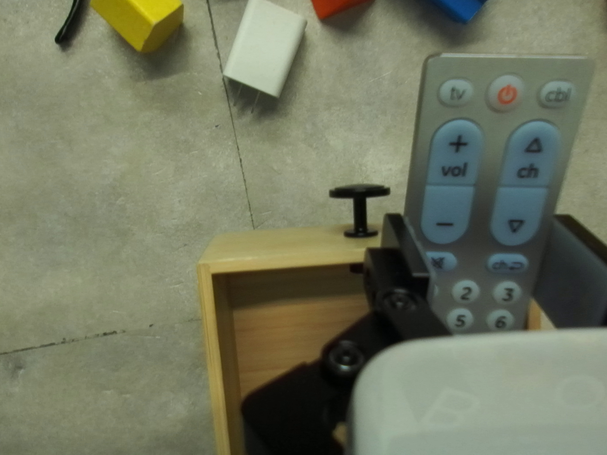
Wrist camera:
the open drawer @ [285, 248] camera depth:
208 mm
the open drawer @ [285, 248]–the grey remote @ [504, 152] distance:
103 mm
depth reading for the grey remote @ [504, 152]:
141 mm
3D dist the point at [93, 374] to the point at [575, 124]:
367 mm
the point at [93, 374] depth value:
359 mm
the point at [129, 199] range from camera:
329 mm
